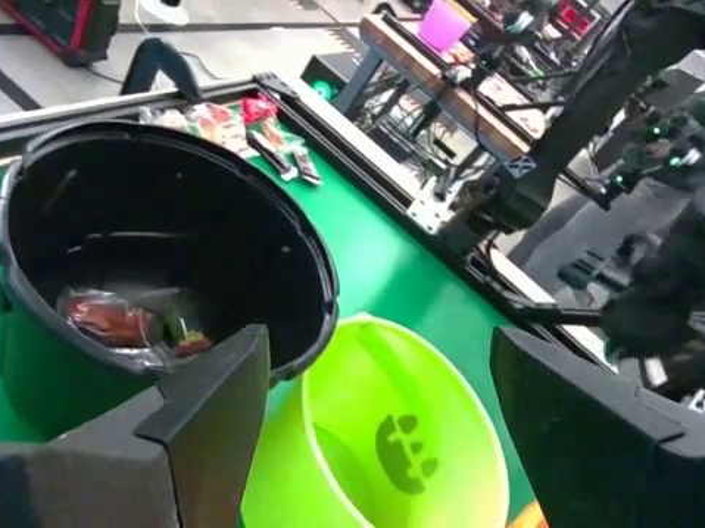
Input: Next: pixel column 339, row 403 or pixel column 545, row 487, which is closer to the camera?
(1) pixel column 545, row 487 (2) pixel column 339, row 403
Output: (1)
Input: the camera and pixel column 593, row 419 more than 0.2 m apart?
(1) No (2) Yes
Output: (1)
Input: Give the depth of pixel column 78, row 119 relative to the camera.
(1) 0.197 m (2) 0.090 m (3) 0.432 m (4) 0.041 m
Output: (3)
Input: How far is pixel column 593, row 419 located from pixel column 78, row 119?
(1) 0.488 m (2) 0.234 m
Output: (1)
Input: What is the Euclidean distance between pixel column 399, row 271 and pixel column 286, row 499?
(1) 0.094 m (2) 0.387 m (3) 0.190 m (4) 0.046 m
Output: (2)
Input: Where along the depth axis is pixel column 399, row 271, counting from the camera?
(1) 0.606 m (2) 0.922 m
Output: (1)
Input: Tell me the distance from the viewpoint to pixel column 286, row 499.
(1) 0.248 m (2) 0.171 m
Output: (1)
